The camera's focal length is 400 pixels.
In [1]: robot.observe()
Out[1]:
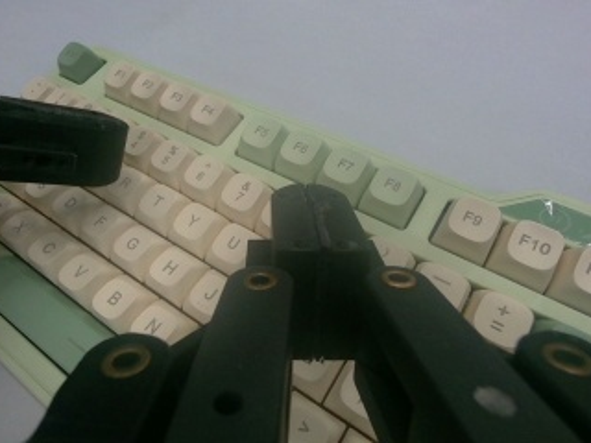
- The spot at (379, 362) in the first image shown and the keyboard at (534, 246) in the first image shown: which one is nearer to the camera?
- the spot at (379, 362) in the first image shown
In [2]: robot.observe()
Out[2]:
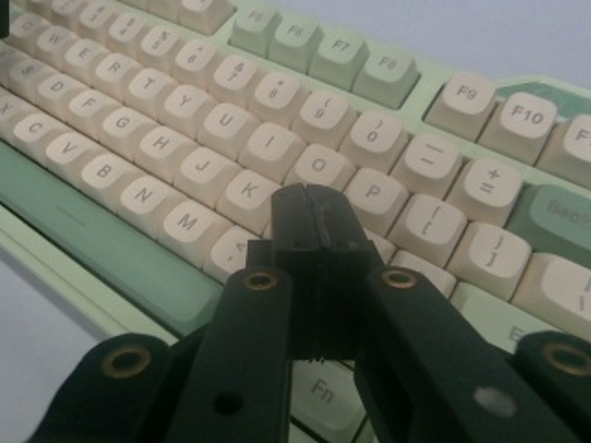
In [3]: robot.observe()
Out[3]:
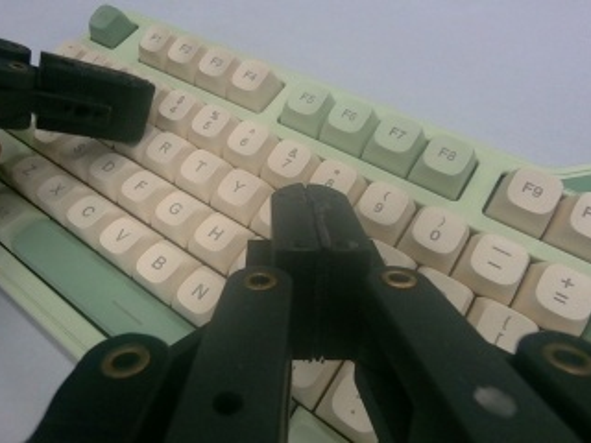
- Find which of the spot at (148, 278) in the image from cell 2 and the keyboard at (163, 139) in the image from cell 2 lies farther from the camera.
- the keyboard at (163, 139) in the image from cell 2
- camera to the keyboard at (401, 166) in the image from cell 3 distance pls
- 14.5 cm
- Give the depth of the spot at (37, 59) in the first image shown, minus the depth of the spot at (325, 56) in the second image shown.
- 12.9 cm
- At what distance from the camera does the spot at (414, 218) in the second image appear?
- 11.9 cm
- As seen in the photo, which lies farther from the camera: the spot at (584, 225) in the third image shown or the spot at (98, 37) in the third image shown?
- the spot at (98, 37) in the third image shown
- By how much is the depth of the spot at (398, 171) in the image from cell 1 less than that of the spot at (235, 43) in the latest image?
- 10.0 cm
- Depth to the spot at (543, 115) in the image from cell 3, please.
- 20.0 cm
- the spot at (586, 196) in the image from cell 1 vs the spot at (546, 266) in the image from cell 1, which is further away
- the spot at (586, 196) in the image from cell 1
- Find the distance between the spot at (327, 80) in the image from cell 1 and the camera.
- 23.9 cm
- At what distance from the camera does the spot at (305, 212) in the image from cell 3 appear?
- 7.9 cm
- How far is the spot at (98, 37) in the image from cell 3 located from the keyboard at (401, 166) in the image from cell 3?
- 16.8 cm
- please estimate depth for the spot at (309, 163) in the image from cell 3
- 14.5 cm
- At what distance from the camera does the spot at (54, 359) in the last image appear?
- 14.6 cm
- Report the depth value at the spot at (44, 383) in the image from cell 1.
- 12.9 cm
